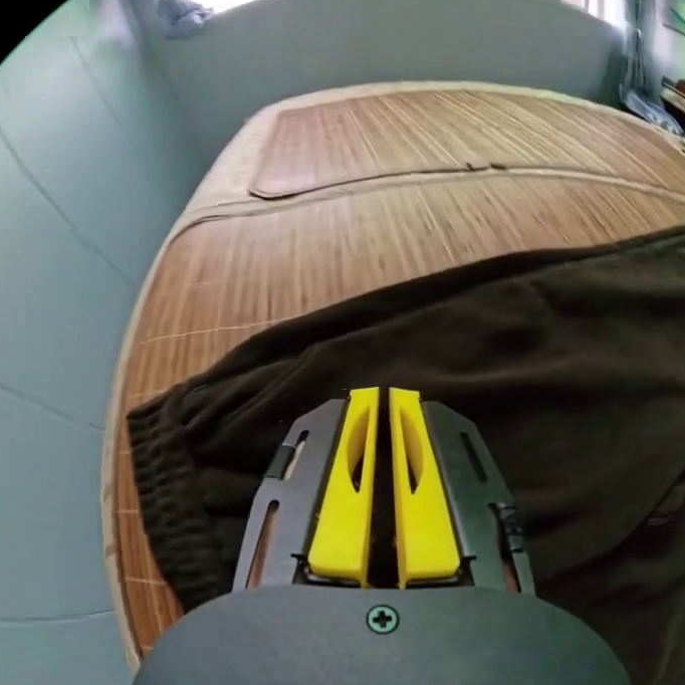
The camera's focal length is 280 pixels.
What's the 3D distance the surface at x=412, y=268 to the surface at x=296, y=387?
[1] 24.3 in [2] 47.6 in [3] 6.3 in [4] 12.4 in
[3] 6.3 in
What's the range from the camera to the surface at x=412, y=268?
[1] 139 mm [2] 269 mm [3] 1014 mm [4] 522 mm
[2] 269 mm
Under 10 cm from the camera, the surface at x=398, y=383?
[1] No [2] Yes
[1] No
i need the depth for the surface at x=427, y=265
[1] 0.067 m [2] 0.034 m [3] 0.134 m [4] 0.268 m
[4] 0.268 m
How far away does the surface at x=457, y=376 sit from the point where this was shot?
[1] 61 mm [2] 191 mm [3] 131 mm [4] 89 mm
[2] 191 mm
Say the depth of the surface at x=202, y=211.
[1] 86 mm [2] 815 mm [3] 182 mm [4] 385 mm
[4] 385 mm
